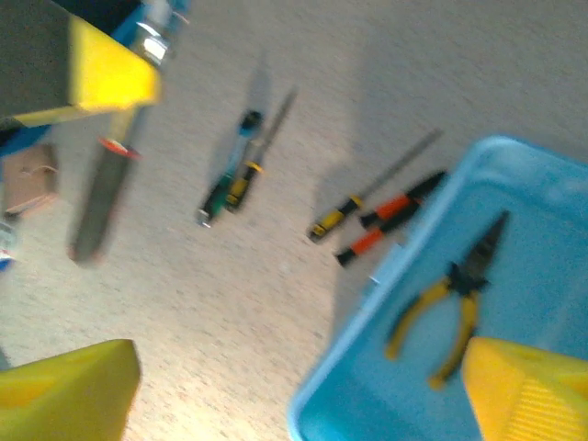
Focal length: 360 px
> Tell me how far the end effector's fingertips are from the light-blue case at x=542, y=231. (Unit: inches) Number only.
11.4
